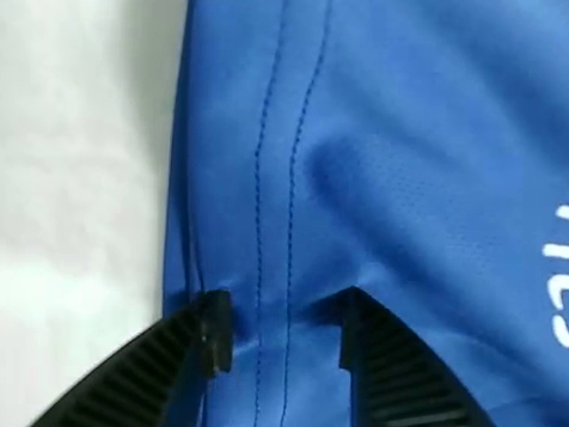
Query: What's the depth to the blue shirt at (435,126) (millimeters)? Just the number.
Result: 114
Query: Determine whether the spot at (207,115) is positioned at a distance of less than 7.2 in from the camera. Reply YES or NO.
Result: YES.
